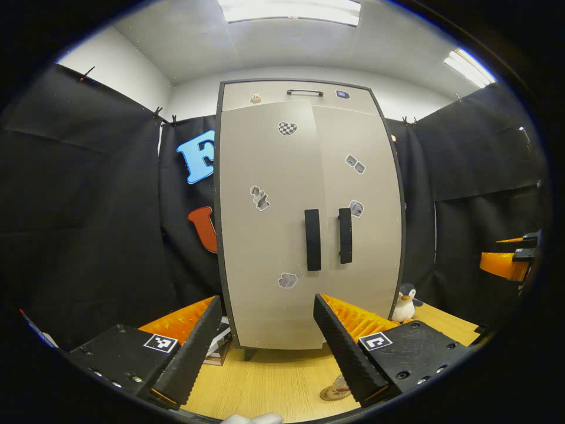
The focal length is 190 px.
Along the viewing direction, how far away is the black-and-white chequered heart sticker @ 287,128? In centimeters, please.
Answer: Approximately 41.8 cm.
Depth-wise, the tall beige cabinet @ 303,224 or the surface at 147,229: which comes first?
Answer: That would be the tall beige cabinet @ 303,224.
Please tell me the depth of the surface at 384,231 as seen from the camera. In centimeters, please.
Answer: It's roughly 47.0 cm from the lens.
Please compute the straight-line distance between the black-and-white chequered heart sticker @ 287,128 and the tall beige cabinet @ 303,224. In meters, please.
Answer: Roughly 0.261 m.
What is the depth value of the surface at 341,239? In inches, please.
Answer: The camera is 17.5 in from the surface at 341,239.
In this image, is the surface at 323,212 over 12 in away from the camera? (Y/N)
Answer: Y
